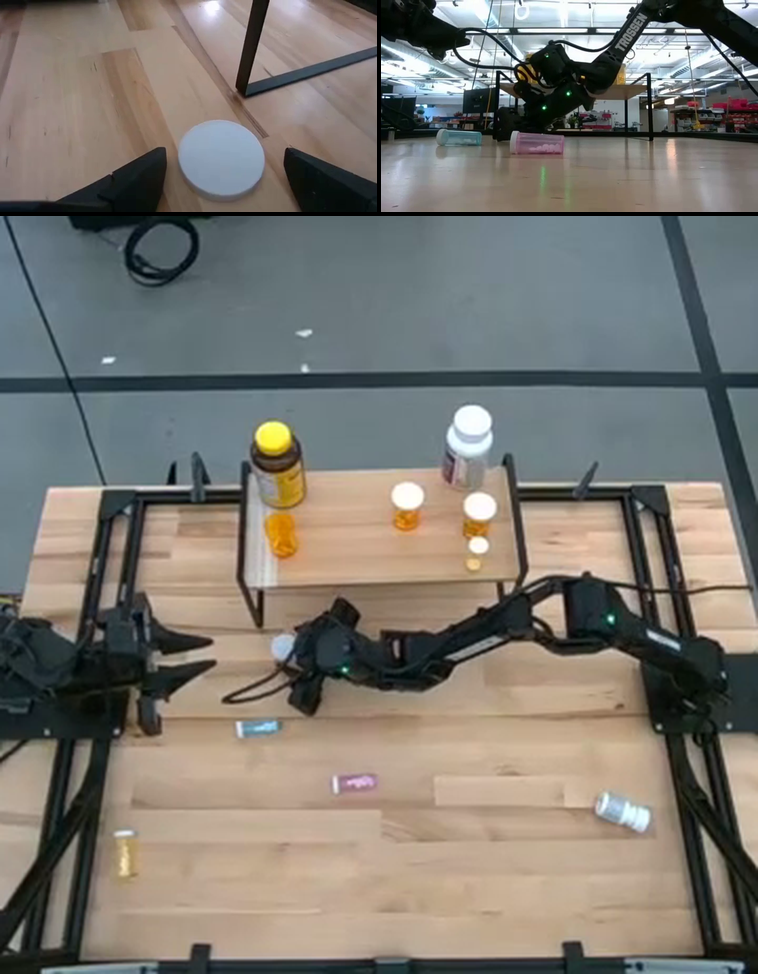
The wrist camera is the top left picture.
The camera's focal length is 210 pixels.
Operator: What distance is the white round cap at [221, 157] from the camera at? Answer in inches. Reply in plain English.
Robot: From the viewpoint of this photo, the white round cap at [221, 157] is 4.4 inches away.
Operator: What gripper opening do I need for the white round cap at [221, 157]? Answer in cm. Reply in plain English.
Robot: The real width of the white round cap at [221, 157] is roughly 4.5 centimeters.
